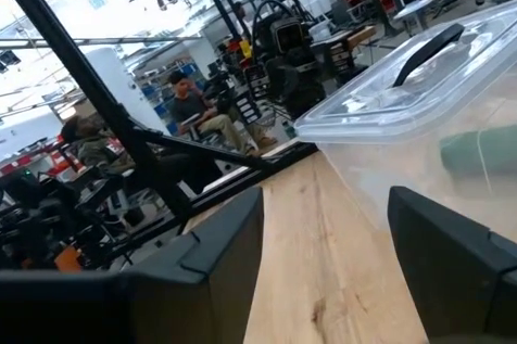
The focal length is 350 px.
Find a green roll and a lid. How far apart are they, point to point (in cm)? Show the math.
Green roll: at (514, 147), depth ≈ 29.8 cm
Lid: at (468, 39), depth ≈ 34.8 cm
Gap in the image plane ≈ 10.8 cm
Depth gap = 34.8 - 29.8 = 5.0 cm
Distance = sqrt(gap in the image plane^2 + depth gap^2) = sqrt(10.8^2 + 5.0^2) = 11.9 cm
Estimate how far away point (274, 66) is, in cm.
55.7
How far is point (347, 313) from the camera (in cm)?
32.0
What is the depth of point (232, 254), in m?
0.07
